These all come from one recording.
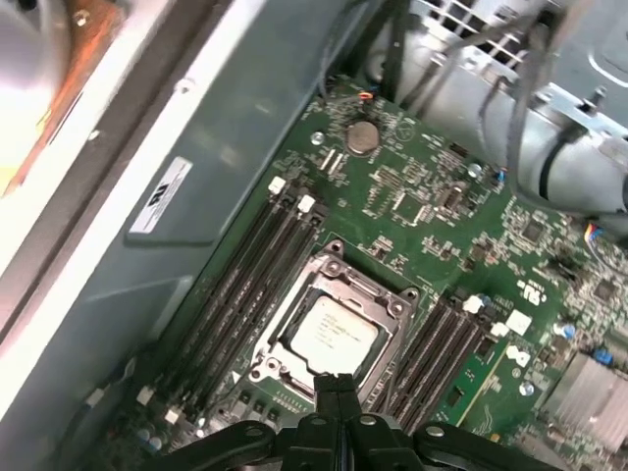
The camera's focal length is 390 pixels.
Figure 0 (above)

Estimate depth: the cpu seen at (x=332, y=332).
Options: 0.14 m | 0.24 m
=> 0.24 m
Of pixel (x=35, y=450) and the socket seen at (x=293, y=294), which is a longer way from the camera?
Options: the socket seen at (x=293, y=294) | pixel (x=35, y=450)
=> the socket seen at (x=293, y=294)
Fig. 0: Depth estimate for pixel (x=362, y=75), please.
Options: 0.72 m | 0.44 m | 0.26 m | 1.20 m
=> 0.26 m
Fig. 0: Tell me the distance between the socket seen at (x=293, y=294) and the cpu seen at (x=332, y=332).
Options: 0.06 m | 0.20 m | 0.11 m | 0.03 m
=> 0.03 m
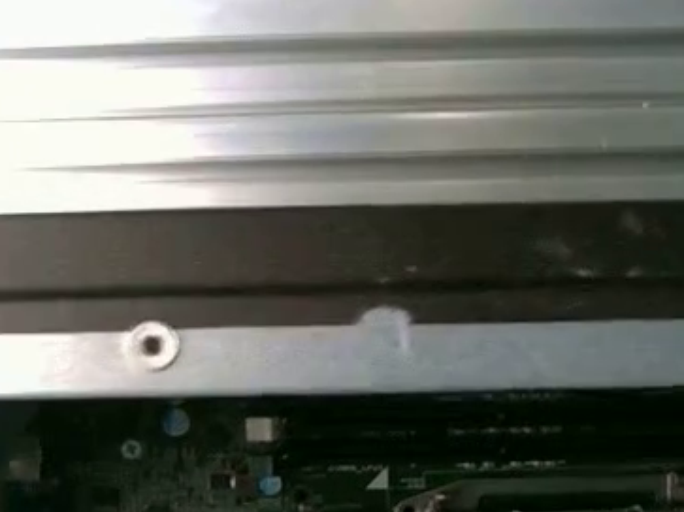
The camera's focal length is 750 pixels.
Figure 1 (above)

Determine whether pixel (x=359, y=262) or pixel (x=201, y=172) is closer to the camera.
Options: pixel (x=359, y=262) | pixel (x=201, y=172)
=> pixel (x=359, y=262)
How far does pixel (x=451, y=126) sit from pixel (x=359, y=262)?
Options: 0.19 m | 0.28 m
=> 0.19 m
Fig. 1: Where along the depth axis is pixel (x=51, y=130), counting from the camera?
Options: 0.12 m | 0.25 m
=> 0.25 m
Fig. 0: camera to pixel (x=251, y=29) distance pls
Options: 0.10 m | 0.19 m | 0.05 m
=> 0.10 m
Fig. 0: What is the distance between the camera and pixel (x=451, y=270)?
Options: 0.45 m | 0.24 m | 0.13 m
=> 0.24 m
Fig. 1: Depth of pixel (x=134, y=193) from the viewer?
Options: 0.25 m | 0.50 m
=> 0.25 m
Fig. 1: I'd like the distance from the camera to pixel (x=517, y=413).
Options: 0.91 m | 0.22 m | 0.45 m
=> 0.22 m
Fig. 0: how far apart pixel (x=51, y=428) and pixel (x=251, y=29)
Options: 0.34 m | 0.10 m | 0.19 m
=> 0.19 m
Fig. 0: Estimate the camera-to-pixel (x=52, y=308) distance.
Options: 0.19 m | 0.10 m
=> 0.10 m
